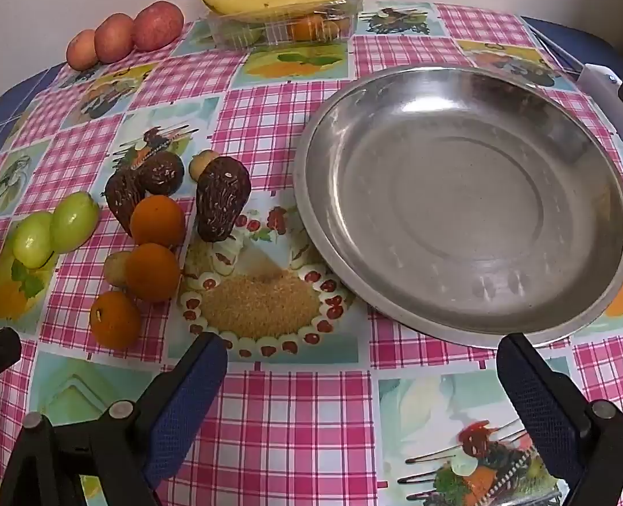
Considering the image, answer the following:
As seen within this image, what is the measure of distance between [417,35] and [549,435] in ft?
1.425

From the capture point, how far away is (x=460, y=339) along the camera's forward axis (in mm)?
149

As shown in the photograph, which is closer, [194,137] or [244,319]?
[244,319]

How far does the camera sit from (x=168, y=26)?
397mm

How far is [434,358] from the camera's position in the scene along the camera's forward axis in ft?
0.581

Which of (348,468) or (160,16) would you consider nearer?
(348,468)

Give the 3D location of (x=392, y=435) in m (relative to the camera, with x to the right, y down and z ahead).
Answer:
(0.038, 0.093, 0.158)

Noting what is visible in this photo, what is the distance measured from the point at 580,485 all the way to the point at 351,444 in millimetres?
134

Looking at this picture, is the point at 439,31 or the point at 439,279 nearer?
the point at 439,279

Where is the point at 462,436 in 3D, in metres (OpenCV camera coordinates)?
(0.074, 0.095, 0.151)

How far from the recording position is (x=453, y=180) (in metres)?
0.235

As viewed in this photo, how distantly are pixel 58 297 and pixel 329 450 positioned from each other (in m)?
0.230

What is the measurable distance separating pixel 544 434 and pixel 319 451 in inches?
4.77

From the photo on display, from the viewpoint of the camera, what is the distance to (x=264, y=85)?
12.14 inches

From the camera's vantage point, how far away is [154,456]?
6.3 centimetres

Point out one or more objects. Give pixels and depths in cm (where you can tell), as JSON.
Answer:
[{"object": "steel plate", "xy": [464, 201], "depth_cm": 22.5}, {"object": "clear plastic tray", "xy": [287, 23]}]

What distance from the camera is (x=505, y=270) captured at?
19.6cm

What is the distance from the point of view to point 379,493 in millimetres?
142
